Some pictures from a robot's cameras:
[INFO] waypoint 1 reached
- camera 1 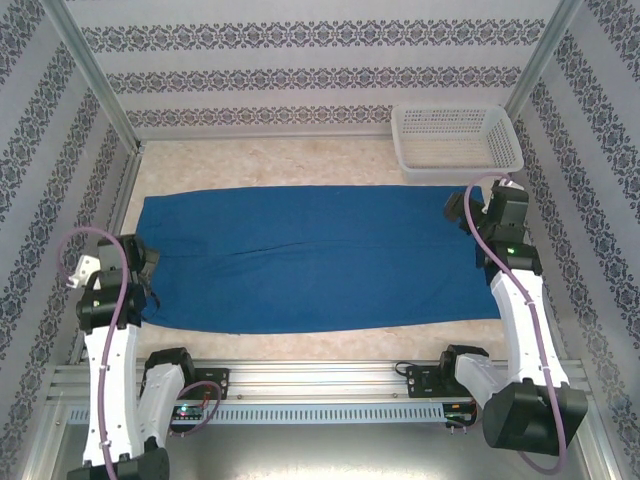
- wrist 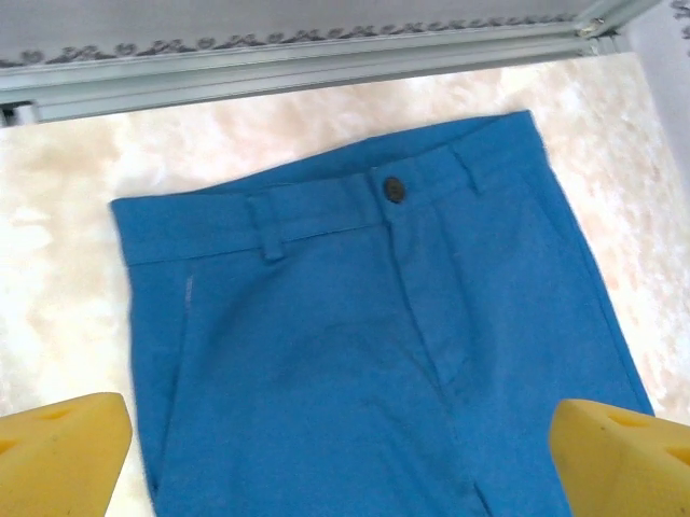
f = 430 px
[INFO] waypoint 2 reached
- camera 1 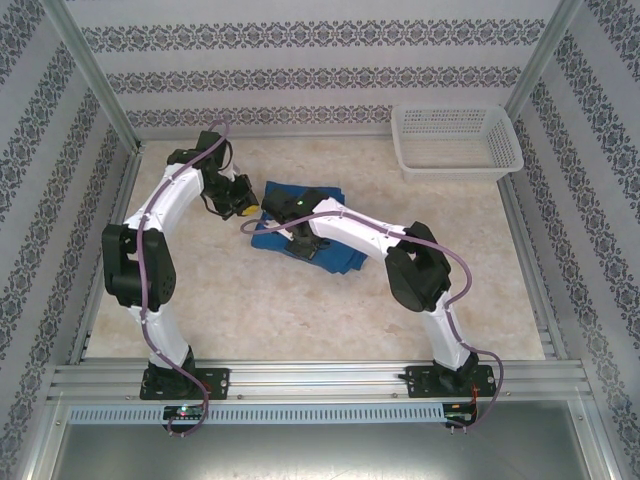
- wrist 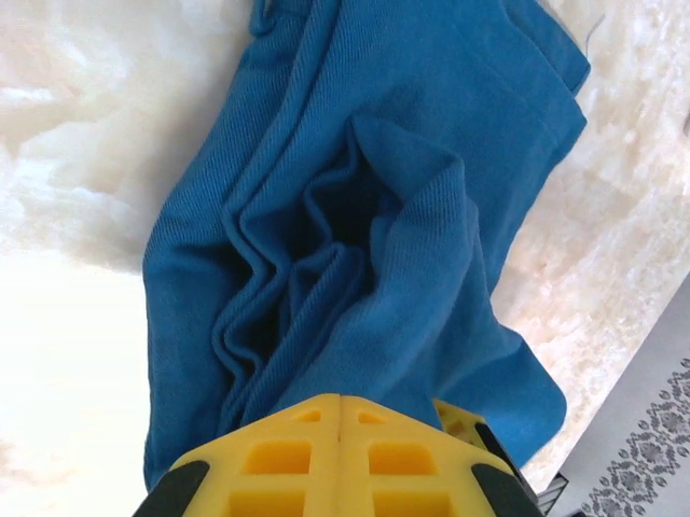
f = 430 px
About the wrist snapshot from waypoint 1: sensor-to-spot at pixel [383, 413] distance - 11.8 inches.
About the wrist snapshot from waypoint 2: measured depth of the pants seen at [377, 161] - 7.2 inches.
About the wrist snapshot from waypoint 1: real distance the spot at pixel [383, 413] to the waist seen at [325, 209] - 5.9 inches.
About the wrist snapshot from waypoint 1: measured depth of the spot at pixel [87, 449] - 3.2 inches.
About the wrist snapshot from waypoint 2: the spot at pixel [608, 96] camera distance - 12.5 inches.
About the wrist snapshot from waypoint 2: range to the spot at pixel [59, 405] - 7.9 inches.
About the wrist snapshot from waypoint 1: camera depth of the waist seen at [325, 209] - 11.7 inches.
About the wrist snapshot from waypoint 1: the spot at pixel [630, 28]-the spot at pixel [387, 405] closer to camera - The spot at pixel [387, 405].
